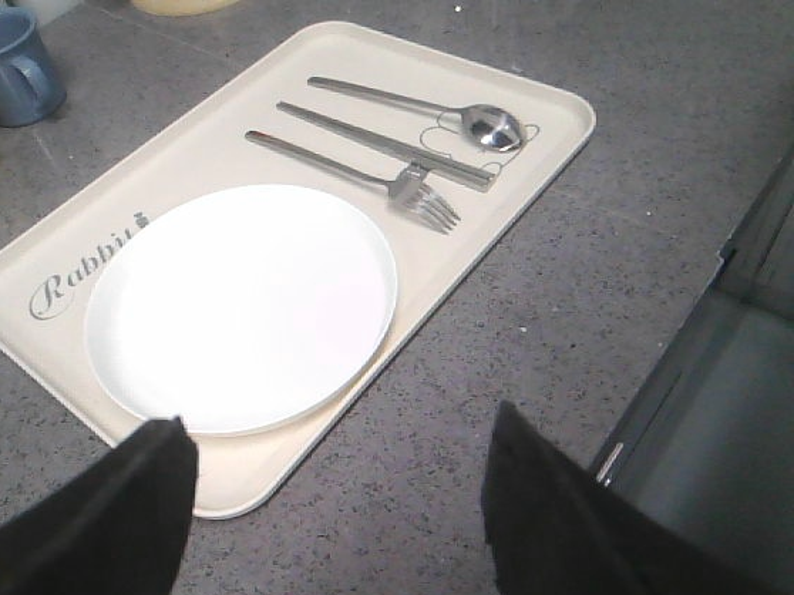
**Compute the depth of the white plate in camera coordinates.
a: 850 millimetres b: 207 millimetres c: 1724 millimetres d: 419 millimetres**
d

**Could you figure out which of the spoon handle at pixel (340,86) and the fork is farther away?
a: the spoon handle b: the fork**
a

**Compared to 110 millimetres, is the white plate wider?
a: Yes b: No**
a

